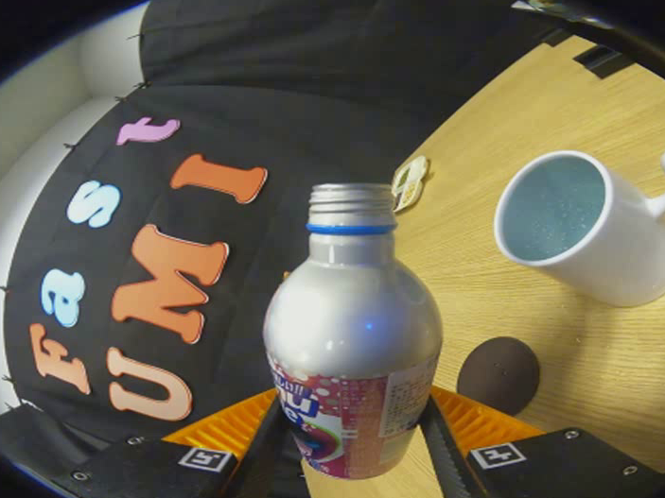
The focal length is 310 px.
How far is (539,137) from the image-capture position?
216 millimetres

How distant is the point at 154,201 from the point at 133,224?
8.8cm

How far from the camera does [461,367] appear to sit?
0.748ft

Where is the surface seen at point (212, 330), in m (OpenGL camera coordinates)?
(-0.298, -0.222, -0.698)

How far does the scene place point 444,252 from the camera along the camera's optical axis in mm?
345

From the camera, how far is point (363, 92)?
77.3 centimetres

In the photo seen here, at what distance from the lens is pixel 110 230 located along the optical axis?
2.245 ft

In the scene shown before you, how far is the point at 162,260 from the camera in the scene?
701mm

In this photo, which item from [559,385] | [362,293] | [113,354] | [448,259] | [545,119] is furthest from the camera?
[113,354]

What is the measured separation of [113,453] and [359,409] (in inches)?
3.38

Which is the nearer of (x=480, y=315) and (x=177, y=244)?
(x=480, y=315)

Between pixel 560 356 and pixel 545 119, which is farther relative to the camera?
pixel 545 119

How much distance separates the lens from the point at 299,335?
0.297 feet

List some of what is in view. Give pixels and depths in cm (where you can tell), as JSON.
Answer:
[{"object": "bottle", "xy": [351, 332], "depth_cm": 8.6}, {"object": "wooden table", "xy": [619, 374]}, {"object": "white cup", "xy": [585, 228]}, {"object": "dark round coaster", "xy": [498, 372], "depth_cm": 18.0}]

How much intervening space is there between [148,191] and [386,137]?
67.5 centimetres

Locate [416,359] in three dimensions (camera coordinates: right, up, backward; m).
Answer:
(0.027, -0.040, -0.089)

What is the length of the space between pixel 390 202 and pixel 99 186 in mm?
935

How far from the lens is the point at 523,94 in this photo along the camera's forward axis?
247mm
